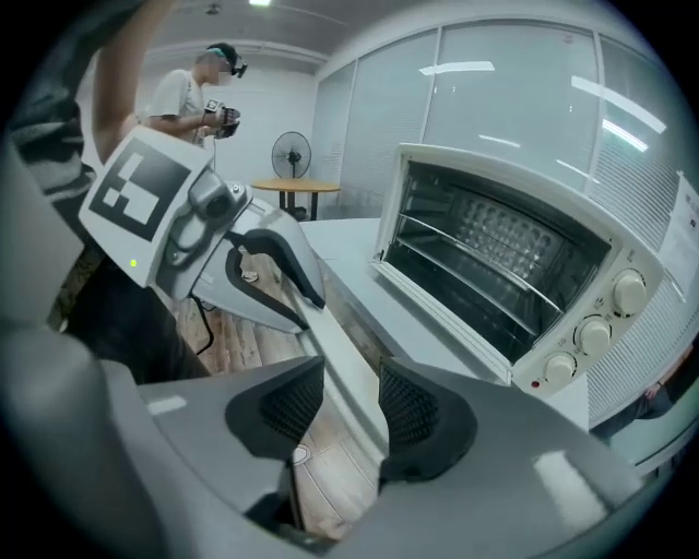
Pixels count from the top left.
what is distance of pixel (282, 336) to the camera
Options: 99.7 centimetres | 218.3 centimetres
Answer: 99.7 centimetres
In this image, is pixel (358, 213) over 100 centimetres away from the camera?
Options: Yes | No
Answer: Yes
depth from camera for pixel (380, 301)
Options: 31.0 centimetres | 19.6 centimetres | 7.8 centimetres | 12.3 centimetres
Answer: 31.0 centimetres
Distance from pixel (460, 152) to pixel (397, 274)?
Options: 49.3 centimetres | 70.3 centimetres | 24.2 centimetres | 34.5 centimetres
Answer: 24.2 centimetres
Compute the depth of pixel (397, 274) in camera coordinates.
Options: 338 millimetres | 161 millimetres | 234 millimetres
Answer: 338 millimetres
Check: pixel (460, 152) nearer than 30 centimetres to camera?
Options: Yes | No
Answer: Yes
